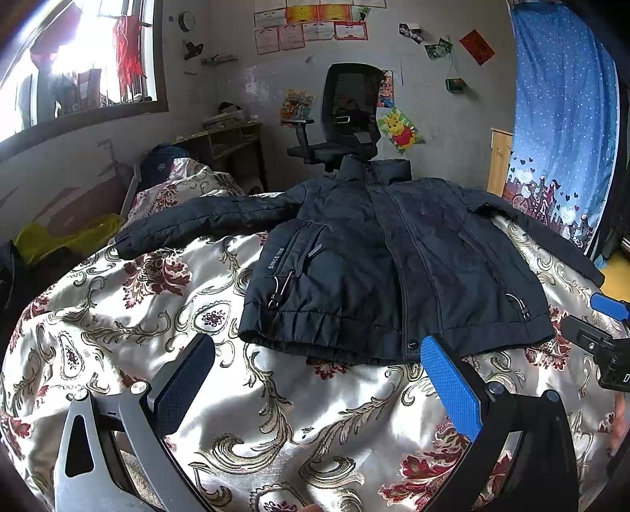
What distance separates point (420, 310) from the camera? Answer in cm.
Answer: 30.1 centimetres or so.
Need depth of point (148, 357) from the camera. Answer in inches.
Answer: About 10.4 inches.
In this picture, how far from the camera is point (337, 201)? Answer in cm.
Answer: About 60.2 centimetres from the camera.
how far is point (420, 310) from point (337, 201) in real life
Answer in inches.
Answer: Approximately 15.2 inches.
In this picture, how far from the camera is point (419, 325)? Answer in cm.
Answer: It's about 29.0 centimetres away.
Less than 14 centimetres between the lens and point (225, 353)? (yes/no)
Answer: No
